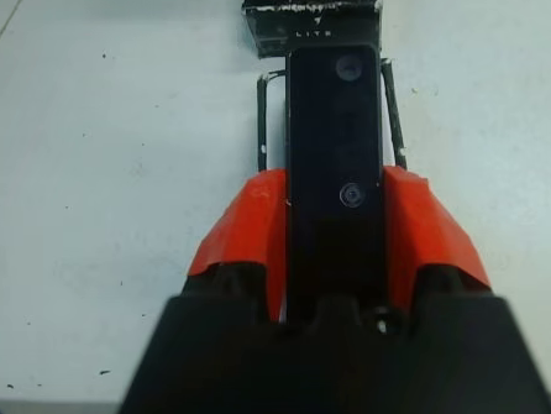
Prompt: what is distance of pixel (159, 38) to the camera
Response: 184 mm

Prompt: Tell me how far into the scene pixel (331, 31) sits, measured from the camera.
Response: 145 mm

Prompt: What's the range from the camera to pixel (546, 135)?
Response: 124 mm

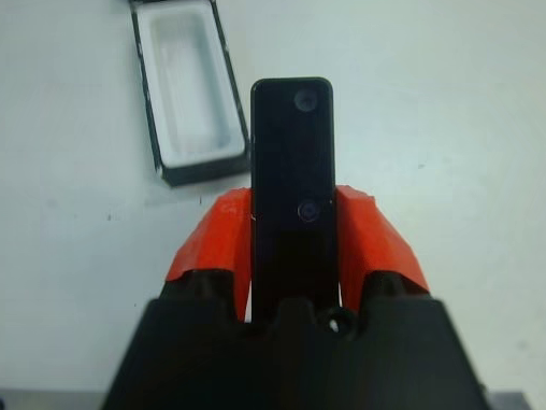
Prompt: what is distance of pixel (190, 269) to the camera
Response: 76 mm

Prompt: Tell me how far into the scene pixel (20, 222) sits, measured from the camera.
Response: 171 mm

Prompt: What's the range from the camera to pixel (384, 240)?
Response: 83 mm

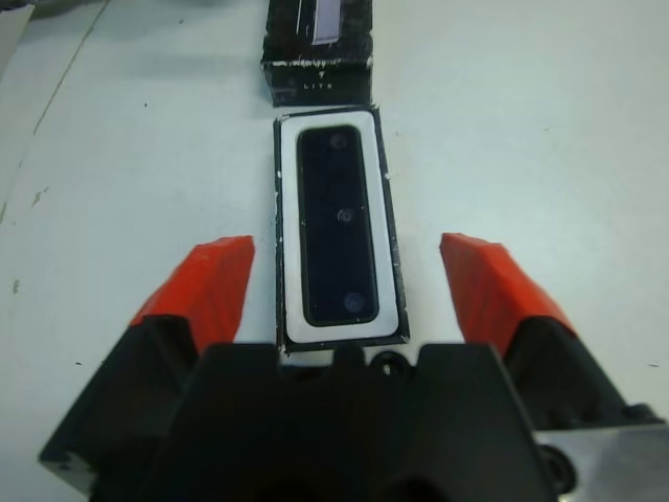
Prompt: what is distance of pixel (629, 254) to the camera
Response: 136 mm

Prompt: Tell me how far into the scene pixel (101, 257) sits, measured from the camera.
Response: 150 mm

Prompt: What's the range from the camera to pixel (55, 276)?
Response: 148 mm

